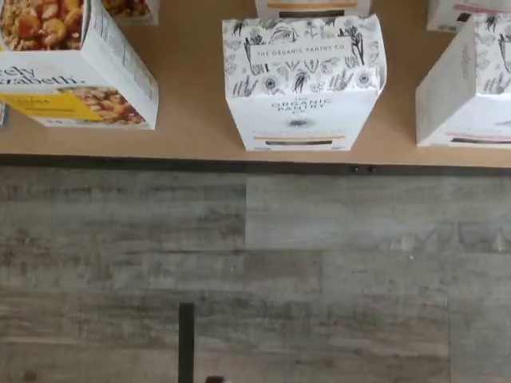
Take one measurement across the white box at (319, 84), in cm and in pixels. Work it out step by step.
True span ≈ 12.2 cm
Opposite edges: (225, 87), (385, 82)
Span in the image = sqrt((385 - 225)^2 + (87 - 82)^2) = 160 px
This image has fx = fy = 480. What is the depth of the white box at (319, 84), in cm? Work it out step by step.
Distance from the camera = focal length * true span / span in the image = 480 * 12.2 / 160 = 36.6 cm
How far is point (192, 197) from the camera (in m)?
0.626
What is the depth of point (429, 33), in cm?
56.2
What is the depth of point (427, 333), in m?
0.581
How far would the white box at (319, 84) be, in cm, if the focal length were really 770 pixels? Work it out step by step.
Distance from the camera = focal length * true span / span in the image = 770 * 12.2 / 160 = 58.7 cm
